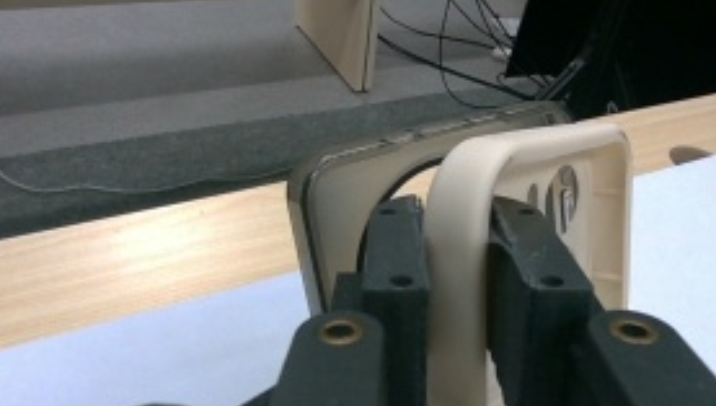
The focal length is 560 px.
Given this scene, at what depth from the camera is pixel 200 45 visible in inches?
78.46

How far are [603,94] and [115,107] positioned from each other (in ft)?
4.45

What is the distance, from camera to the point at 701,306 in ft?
0.96

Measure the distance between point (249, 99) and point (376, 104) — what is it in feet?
1.26

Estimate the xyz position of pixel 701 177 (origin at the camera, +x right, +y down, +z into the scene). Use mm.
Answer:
(253, -19, 392)

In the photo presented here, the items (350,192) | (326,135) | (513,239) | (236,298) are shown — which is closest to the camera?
(513,239)

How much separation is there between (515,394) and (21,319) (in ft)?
0.92

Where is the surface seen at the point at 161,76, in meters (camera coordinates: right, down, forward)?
(-0.608, -0.395, 1.805)

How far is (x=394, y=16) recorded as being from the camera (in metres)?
2.26

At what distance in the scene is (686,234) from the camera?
0.34 metres

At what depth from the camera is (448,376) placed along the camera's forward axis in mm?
95

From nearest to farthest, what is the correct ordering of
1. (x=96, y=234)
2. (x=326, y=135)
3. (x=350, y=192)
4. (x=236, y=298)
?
(x=350, y=192) → (x=236, y=298) → (x=96, y=234) → (x=326, y=135)

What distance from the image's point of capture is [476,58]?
2044mm

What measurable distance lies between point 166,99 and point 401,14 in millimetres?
1056

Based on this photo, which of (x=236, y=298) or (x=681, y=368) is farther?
(x=236, y=298)

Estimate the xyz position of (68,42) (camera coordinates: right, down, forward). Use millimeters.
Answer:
(-954, -531, 1938)

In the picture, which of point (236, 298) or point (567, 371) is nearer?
point (567, 371)

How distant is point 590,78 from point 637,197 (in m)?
1.18

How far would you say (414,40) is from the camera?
212.8 centimetres

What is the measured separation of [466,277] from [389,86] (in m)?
1.82

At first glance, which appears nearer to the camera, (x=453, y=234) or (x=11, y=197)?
(x=453, y=234)

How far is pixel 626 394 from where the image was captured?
0.06 m

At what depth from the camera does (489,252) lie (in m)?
0.09
